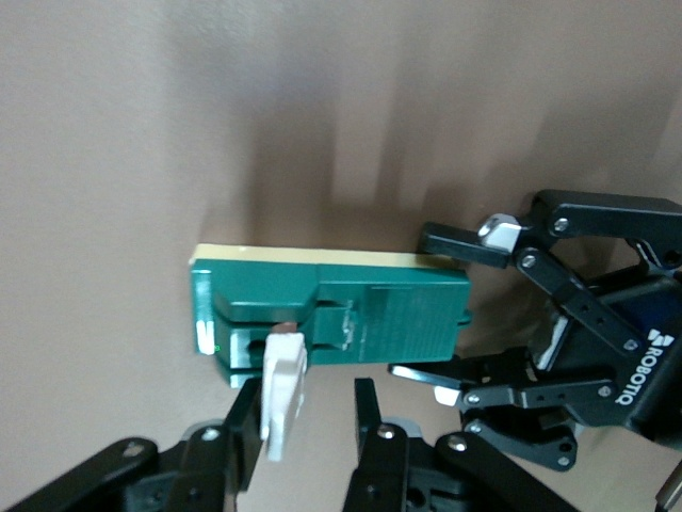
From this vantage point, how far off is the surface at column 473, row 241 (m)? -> About 0.18 m.
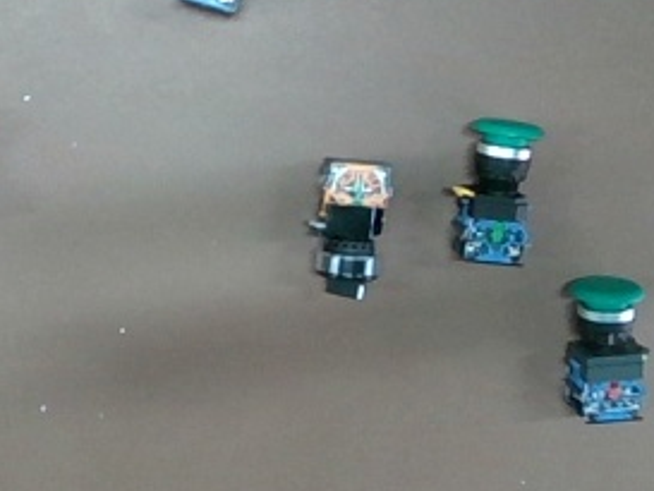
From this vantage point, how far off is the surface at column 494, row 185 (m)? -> About 0.53 m.
